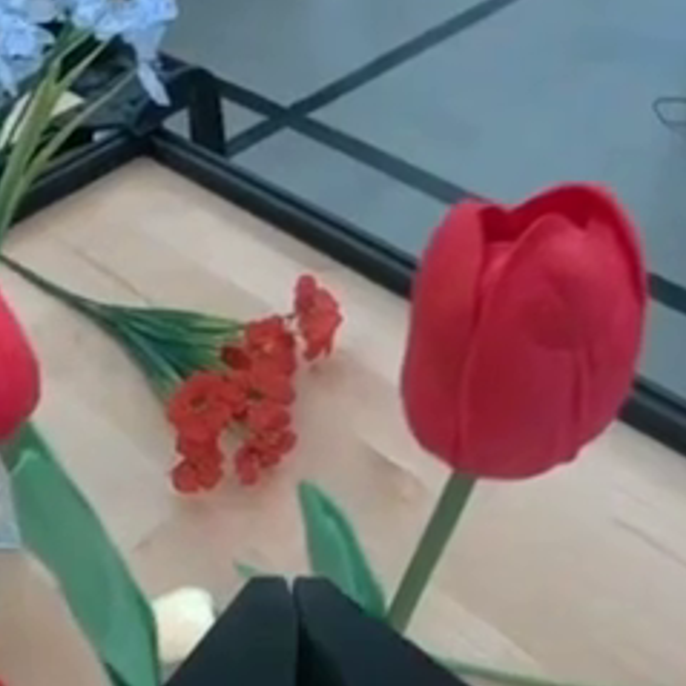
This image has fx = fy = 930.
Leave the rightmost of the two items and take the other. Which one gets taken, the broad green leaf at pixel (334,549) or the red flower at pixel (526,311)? the broad green leaf
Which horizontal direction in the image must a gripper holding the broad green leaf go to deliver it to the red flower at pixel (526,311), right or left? right
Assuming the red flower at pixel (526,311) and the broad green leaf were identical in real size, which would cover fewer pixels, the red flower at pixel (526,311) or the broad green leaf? the broad green leaf
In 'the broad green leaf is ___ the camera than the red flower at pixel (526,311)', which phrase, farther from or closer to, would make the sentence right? farther from
